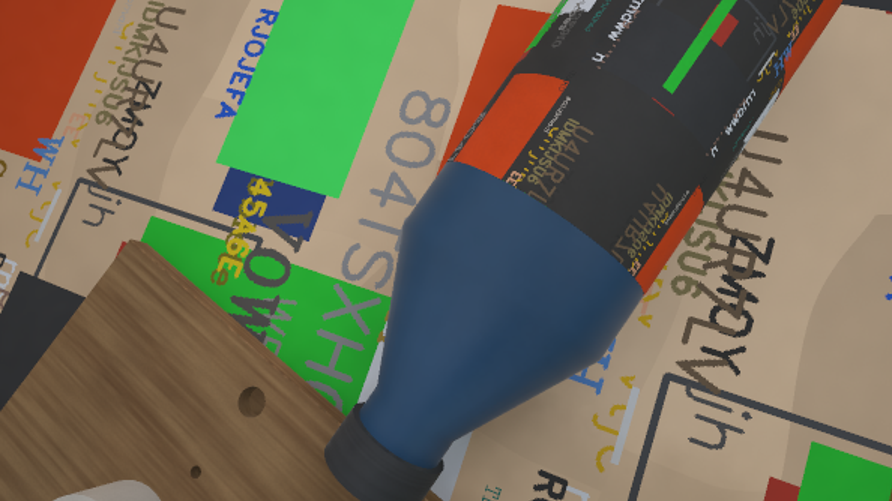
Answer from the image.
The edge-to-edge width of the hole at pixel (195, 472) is 0.4 cm.
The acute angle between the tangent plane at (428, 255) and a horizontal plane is 36 degrees.
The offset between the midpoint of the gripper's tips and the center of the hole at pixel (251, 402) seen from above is 9.4 cm.
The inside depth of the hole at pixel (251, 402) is 0.6 cm.
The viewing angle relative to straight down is 19 degrees.
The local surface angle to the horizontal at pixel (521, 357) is 46 degrees.
